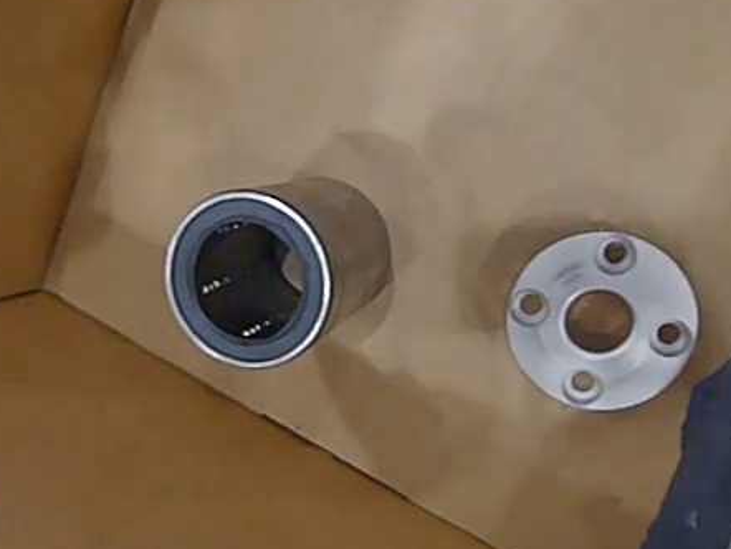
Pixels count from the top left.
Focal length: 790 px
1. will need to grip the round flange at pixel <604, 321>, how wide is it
0.055 m
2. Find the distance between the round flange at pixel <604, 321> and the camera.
0.242 m
